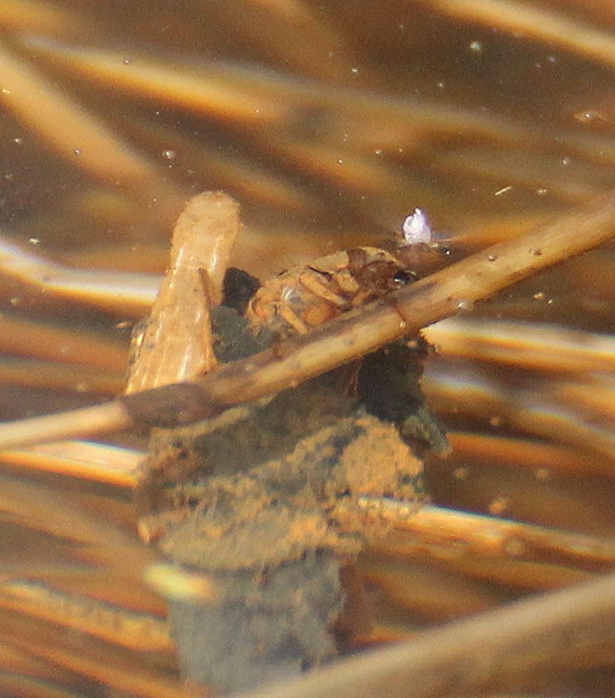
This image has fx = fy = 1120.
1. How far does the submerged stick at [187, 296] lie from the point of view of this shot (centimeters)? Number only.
6.0
